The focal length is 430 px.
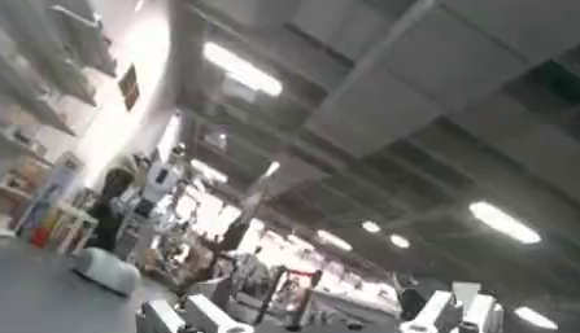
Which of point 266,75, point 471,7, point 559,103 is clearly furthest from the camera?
point 266,75

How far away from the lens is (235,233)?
6700 millimetres

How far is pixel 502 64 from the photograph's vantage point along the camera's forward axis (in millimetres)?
3709

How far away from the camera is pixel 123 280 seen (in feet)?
13.87

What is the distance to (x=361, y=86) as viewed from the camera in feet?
17.36

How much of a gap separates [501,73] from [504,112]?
1.34 metres

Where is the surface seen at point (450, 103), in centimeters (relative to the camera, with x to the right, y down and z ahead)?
(173.1, -68.0, 462.4)

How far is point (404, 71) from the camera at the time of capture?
457.8 centimetres

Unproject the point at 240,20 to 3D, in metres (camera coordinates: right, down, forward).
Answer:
(-0.666, -1.971, 5.889)

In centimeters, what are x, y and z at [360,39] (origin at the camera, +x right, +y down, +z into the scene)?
(86.2, -155.7, 533.9)

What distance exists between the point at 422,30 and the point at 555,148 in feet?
8.25

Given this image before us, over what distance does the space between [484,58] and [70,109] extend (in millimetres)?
3740

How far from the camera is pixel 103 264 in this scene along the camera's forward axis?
398.7 cm

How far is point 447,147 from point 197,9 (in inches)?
160.08

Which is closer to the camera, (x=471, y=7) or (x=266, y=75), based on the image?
(x=471, y=7)

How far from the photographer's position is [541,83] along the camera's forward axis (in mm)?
4482

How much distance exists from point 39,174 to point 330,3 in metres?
3.54

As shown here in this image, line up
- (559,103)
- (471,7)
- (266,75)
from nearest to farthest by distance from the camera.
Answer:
(471,7) → (559,103) → (266,75)

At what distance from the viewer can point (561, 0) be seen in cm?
289.8

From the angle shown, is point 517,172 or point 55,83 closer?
point 55,83

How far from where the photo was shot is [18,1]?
7.664 feet

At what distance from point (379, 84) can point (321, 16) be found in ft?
3.78
